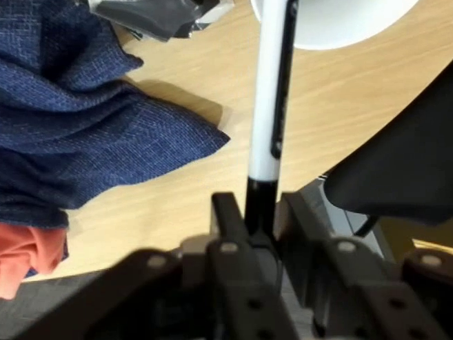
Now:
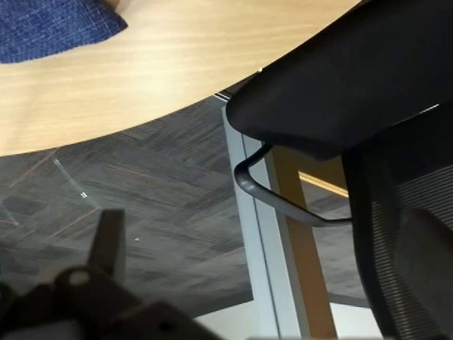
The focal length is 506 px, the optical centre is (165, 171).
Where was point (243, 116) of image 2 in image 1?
[342, 194]
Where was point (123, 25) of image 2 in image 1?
[226, 138]
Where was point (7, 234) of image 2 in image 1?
hidden
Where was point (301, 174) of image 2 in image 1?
[416, 241]
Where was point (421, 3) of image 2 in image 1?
out of view
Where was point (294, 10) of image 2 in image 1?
[373, 99]
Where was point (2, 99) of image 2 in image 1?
[129, 213]
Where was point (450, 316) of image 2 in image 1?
on the gripper
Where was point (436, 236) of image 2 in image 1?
on the gripper
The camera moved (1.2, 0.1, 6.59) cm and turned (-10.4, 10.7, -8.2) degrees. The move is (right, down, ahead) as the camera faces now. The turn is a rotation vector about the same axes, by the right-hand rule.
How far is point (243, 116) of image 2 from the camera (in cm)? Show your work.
In image 1: (342, 194)
Lens distortion: small
With the camera's turn undone = (342, 194) rotated by (10.4, -10.7, 8.2) degrees = (244, 120)
Disparity in y = 120 - 116 = 4 px, too small to triangulate
Depth: about 108.1 cm
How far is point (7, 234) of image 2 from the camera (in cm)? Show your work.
In image 1: hidden, so can't triangulate
Depth: about 300.2 cm
